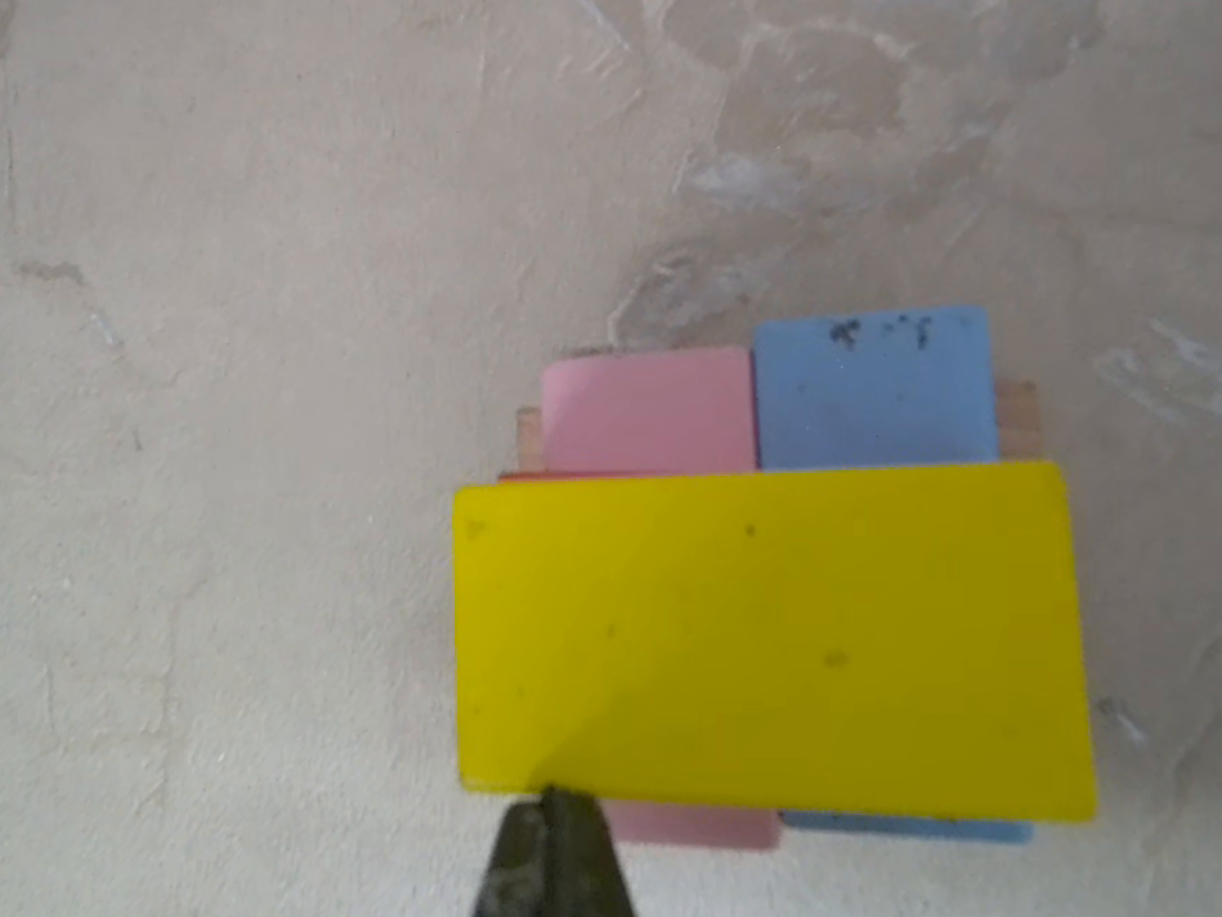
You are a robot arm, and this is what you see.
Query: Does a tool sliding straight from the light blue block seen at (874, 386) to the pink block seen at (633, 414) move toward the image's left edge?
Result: yes
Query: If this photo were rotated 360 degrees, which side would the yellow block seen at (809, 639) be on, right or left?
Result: right
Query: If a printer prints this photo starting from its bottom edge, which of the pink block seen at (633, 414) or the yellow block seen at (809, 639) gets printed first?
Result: the yellow block
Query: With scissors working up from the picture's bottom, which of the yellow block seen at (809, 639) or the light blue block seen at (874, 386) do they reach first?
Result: the yellow block
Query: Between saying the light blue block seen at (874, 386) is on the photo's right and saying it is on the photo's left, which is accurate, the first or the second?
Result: the first
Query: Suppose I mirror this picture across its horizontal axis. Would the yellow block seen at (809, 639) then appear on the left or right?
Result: right
